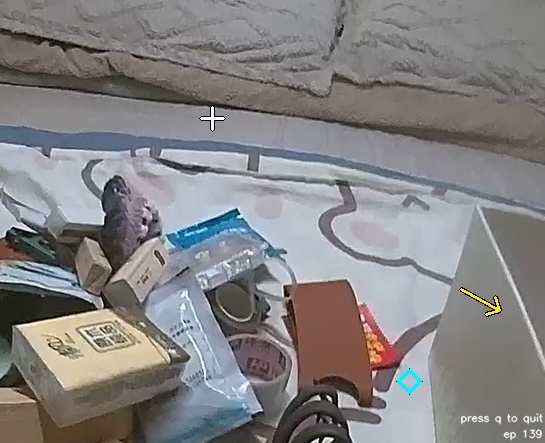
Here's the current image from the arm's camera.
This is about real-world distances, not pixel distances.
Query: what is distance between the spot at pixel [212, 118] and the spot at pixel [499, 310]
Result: 63.1cm
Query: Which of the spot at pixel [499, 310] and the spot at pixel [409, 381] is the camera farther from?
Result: The spot at pixel [409, 381]
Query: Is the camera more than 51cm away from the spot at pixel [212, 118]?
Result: Yes
